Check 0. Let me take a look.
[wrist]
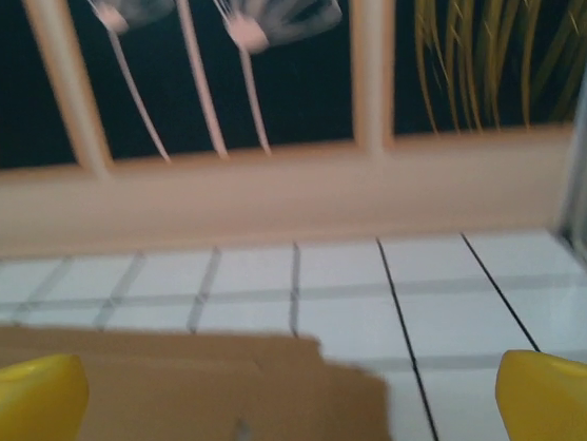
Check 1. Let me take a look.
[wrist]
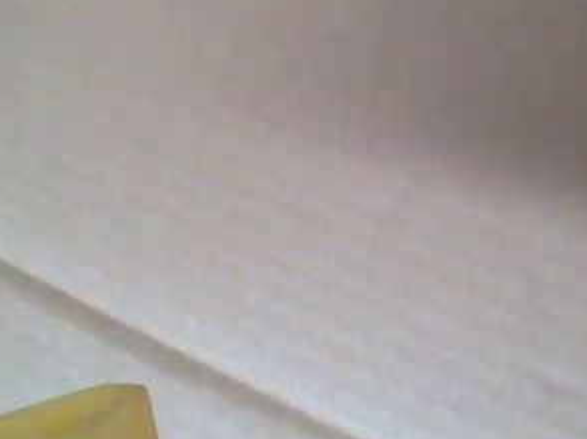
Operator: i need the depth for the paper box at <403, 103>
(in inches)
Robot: Roughly 7.4 inches.
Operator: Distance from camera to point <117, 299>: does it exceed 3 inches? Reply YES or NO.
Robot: YES.
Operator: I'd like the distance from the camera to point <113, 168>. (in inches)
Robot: Roughly 8.5 inches.
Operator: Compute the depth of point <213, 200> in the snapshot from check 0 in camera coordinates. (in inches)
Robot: Roughly 21.2 inches.
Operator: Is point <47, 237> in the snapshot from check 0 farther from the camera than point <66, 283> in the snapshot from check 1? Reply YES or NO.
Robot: YES.
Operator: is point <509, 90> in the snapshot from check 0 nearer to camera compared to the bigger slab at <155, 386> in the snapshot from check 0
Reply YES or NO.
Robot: NO.
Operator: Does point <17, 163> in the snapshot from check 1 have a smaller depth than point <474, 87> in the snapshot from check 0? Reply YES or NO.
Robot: YES.
